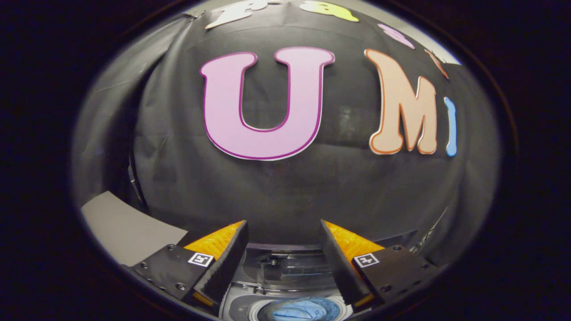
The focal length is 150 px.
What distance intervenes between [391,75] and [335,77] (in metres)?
0.161

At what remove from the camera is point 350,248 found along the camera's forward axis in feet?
0.283

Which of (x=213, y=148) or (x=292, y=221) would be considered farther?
(x=292, y=221)

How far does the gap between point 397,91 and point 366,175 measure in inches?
10.49

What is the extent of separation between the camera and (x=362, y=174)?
12.83 inches

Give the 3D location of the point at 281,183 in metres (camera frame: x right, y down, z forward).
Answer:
(-0.017, 0.044, 0.335)

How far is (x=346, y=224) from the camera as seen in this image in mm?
380

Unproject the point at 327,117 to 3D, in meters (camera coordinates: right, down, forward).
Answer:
(0.079, -0.116, 0.281)

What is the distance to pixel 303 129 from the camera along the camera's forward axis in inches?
11.34

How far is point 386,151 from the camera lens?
297 millimetres

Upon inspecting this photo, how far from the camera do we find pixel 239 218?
0.373 metres

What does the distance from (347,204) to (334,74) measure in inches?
14.36

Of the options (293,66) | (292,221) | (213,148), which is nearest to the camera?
(293,66)

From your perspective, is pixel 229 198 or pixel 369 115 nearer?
pixel 369 115

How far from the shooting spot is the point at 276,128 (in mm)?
289

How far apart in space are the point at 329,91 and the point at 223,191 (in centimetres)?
37.1

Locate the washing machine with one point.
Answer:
(286, 272)

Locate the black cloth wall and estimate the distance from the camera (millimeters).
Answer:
(286, 187), 339 millimeters

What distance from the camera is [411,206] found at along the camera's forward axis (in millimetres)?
374
